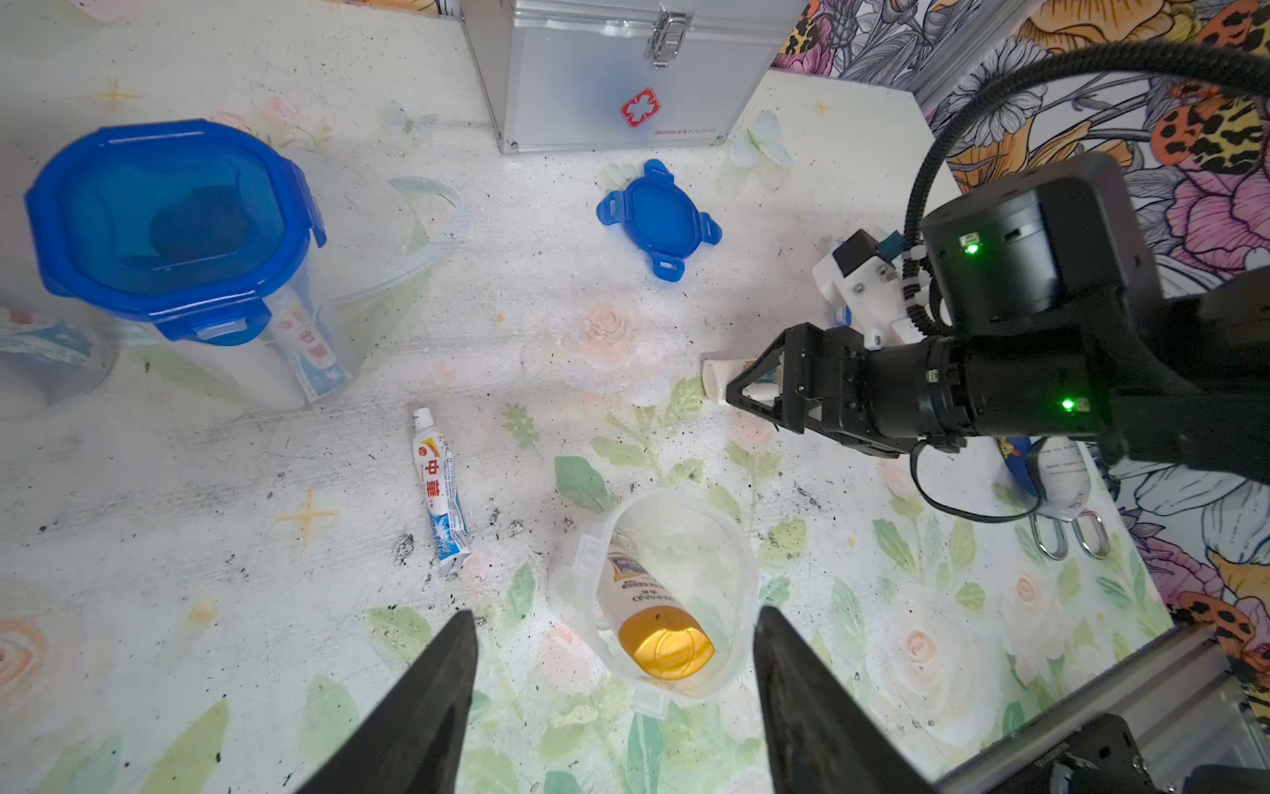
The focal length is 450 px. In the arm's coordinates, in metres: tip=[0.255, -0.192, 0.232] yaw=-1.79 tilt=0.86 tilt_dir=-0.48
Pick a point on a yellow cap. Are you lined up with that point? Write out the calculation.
Yellow cap: pixel (663, 638)
Where the gripper would land, going straight down: (524, 585)
Offset right in the image ≈ 0.051 m
Offset up in the image ≈ -0.015 m
Image right, in the arm's axes = (cos(yaw), sin(yaw)) = (cos(-1.79), sin(-1.79)) = (-0.217, -0.976)
Image up, in the arm's axes = (-sin(yaw), cos(yaw)) = (0.976, -0.217)
Move = offset right × image right + offset up × image up = 0.051 × (-0.217, -0.976) + (-0.015) × (0.976, -0.217) = (-0.026, -0.047) m
Goal = tip + move = (0.255, -0.192) + (-0.026, -0.047) = (0.229, -0.239) m
Length of the move = √((-0.026)² + (-0.047)²) = 0.054 m
Lined up (within 0.02 m)? 0.054 ≥ 0.02, so no
